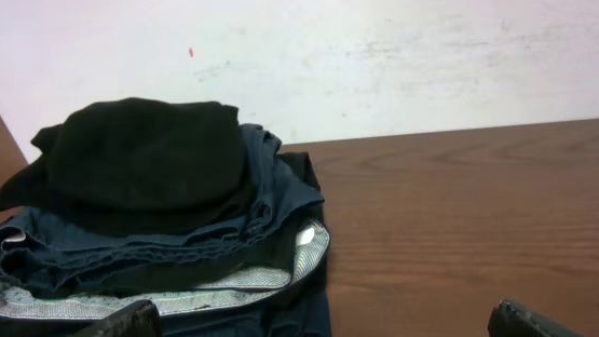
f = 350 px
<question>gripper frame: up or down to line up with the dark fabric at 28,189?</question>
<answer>To aim directly at the dark fabric at 28,189, the end effector must shift, in its own frame, down.</answer>
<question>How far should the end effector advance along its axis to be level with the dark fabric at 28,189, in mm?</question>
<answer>Close to 177 millimeters.</answer>
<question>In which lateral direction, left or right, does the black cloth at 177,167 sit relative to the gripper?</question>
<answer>Left, as far as I can tell.</answer>
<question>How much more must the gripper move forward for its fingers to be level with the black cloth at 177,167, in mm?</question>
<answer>The black cloth at 177,167 is 217 millimeters ahead.</answer>
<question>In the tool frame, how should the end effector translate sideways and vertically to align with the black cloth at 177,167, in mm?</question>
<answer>Shift 133 millimeters to the left and 42 millimeters down.</answer>
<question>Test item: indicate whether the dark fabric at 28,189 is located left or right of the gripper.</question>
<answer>My answer: left.</answer>
